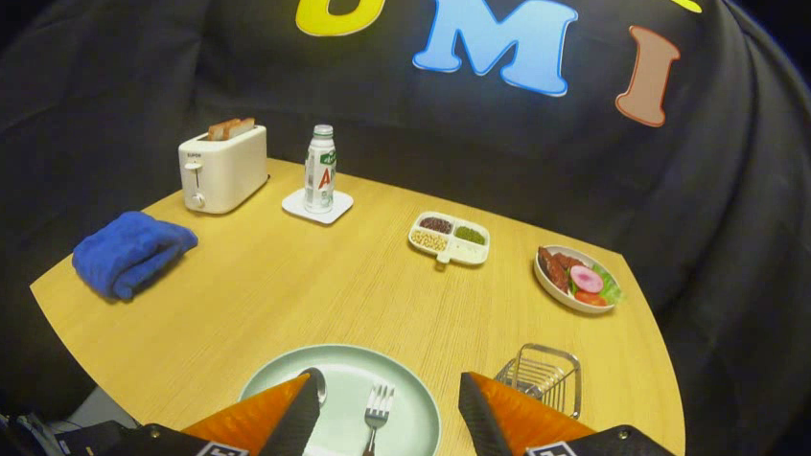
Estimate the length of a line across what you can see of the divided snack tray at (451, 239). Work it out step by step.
Physical span: about 16.0 cm
Edge pixels: (411, 229), (488, 251)
Span in the image = sqrt((488 - 411)^2 + (251 - 229)^2) = 80 px
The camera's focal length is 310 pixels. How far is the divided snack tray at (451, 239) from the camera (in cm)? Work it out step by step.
Depth = focal length * physical span / span in the image = 310 * 16.0 / 80 = 62.0 cm
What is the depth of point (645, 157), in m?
0.509
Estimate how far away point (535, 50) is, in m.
0.463
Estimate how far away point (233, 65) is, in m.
0.692
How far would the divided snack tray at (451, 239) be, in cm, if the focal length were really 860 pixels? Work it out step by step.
Depth = focal length * physical span / span in the image = 860 * 16.0 / 80 = 172.0 cm
